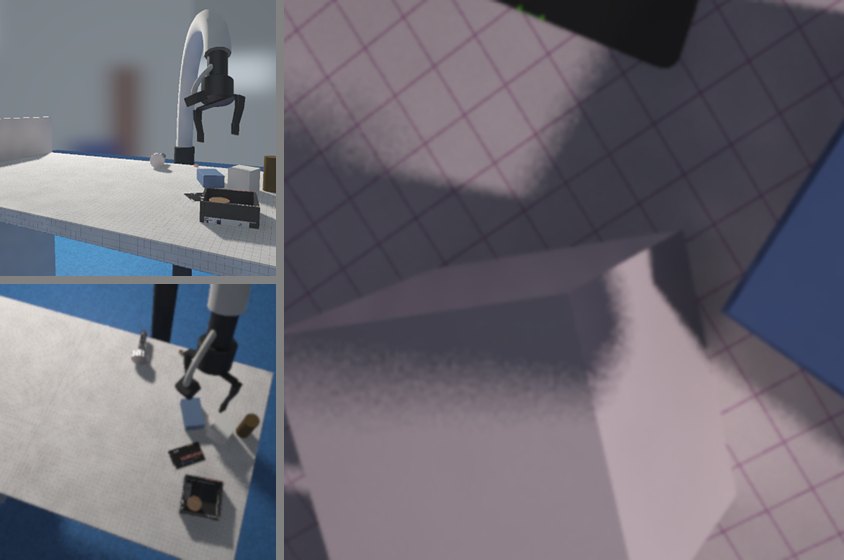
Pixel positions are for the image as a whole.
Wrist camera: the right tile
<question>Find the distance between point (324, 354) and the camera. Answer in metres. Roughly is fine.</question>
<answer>0.18 metres</answer>
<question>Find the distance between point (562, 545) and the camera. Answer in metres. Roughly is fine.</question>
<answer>0.17 metres</answer>
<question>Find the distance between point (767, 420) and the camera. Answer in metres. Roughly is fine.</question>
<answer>0.21 metres</answer>
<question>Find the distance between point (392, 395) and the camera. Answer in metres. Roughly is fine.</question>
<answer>0.18 metres</answer>
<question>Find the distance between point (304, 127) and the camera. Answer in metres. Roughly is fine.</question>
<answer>0.24 metres</answer>
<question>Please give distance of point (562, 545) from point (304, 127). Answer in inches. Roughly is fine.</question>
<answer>4 inches</answer>
